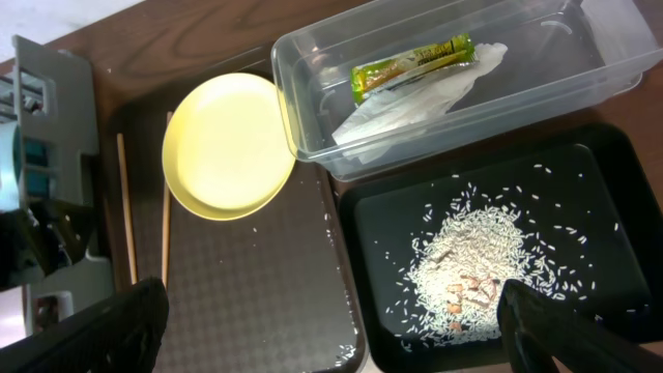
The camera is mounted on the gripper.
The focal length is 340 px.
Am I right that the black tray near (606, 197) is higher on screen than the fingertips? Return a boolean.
true

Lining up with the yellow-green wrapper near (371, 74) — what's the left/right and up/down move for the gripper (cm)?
4.6 centimeters right, 2.8 centimeters up

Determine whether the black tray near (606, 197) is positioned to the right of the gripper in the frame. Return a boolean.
true

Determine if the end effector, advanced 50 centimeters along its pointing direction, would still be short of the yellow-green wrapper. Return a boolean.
false

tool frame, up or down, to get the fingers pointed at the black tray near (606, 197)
down

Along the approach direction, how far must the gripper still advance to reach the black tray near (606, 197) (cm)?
21.8 centimeters

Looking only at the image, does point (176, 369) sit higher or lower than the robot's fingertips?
lower

